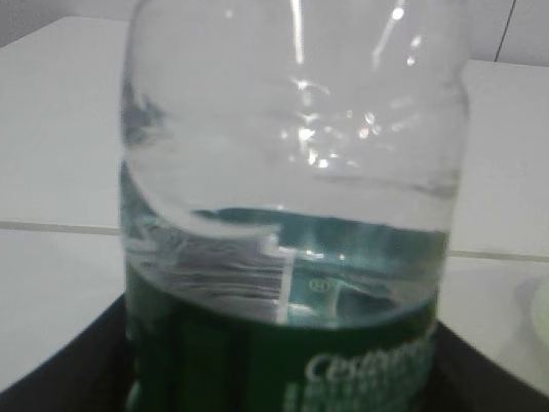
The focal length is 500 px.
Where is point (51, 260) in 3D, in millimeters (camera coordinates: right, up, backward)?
(-97, -24, -217)

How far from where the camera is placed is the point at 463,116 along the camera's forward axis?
493 mm

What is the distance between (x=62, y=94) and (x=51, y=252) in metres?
0.237

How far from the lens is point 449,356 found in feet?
0.290

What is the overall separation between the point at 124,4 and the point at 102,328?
0.735 m

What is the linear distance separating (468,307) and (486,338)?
0.019 metres

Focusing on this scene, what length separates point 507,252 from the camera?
0.911ft

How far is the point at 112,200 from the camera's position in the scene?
0.886 feet

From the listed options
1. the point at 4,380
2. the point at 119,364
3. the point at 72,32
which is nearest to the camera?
the point at 119,364

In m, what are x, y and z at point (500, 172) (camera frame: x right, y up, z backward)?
(0.166, 0.025, -0.379)

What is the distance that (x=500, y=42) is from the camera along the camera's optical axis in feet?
2.644

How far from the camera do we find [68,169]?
29.7 centimetres

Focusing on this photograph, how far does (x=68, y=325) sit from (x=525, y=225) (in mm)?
259

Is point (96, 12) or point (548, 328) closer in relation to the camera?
point (548, 328)

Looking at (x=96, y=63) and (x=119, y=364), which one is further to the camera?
(x=96, y=63)

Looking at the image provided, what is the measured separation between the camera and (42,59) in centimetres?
50.2

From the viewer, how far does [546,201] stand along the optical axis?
1.123 ft

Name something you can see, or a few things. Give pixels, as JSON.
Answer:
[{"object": "water bottle", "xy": [295, 169]}]
